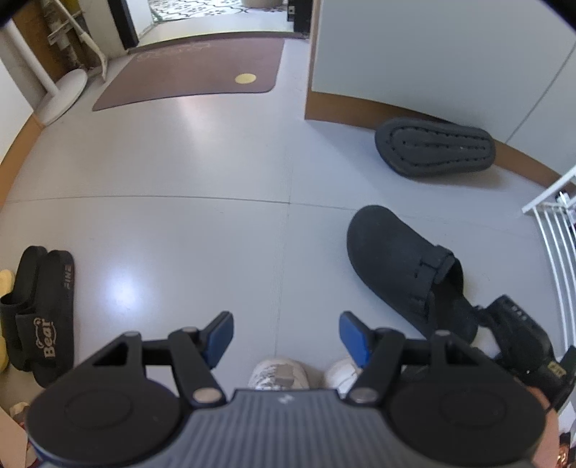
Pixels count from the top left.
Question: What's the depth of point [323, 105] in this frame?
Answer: 19.2 in.

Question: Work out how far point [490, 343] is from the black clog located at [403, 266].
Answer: Around 10.8 in.

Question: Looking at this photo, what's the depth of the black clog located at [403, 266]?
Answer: The black clog located at [403, 266] sits about 13.9 in away.

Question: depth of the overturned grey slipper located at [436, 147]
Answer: 17.2 in or so.

